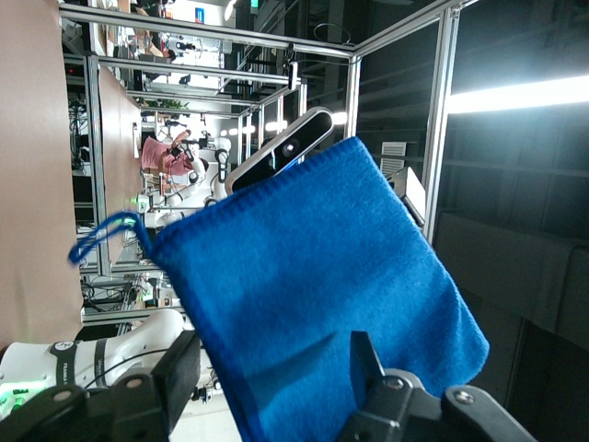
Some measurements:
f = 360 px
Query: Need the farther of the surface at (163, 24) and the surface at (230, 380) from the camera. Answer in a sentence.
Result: Of the surface at (163, 24) and the surface at (230, 380), the one with the larger depth is the surface at (163, 24).
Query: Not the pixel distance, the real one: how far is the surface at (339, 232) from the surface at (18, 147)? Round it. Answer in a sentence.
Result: The surface at (339, 232) and the surface at (18, 147) sit about 43 inches from each other.
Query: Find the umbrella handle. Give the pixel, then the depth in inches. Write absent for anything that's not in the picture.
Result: absent
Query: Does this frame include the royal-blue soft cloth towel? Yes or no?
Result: yes
